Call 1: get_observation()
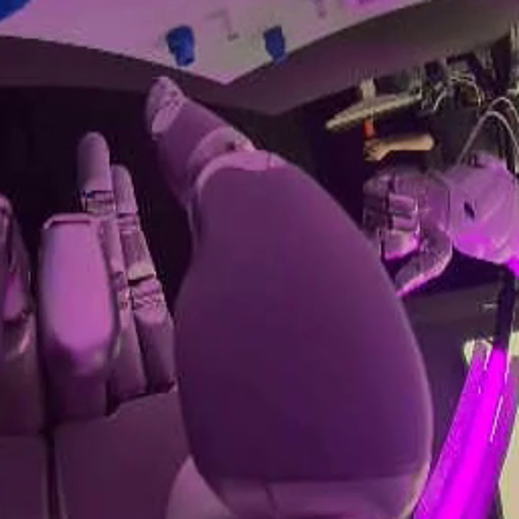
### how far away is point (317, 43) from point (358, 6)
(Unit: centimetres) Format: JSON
{"estimate_cm": 9.2}

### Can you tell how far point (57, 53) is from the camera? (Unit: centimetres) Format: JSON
{"estimate_cm": 13.2}

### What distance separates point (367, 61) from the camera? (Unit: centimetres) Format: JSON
{"estimate_cm": 41.7}

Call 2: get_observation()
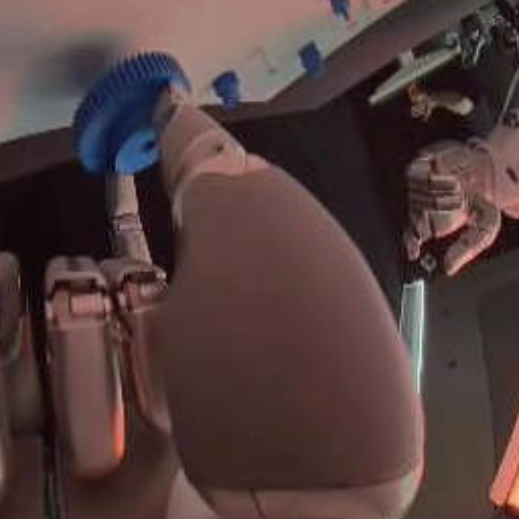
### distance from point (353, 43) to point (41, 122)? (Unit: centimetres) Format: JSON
{"estimate_cm": 34.8}

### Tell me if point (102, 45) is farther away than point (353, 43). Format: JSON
{"estimate": false}

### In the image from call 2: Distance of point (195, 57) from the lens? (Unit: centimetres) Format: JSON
{"estimate_cm": 15.3}

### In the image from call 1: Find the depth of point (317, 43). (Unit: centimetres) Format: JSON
{"estimate_cm": 28.6}

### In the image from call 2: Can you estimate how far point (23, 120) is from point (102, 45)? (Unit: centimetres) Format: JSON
{"estimate_cm": 5.5}

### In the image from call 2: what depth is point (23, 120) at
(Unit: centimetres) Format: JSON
{"estimate_cm": 9.6}

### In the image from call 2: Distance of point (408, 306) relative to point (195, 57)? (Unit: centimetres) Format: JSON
{"estimate_cm": 304.8}

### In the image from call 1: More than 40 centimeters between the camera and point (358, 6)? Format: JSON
{"estimate": false}

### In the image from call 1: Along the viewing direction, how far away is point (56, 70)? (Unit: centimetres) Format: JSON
{"estimate_cm": 14.7}

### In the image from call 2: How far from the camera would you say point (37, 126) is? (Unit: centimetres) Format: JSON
{"estimate_cm": 10.9}

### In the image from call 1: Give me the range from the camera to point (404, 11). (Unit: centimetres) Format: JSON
{"estimate_cm": 23.8}

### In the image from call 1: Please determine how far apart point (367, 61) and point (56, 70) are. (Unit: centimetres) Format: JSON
{"estimate_cm": 46.8}

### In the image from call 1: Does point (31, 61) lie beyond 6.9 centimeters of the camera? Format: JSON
{"estimate": true}

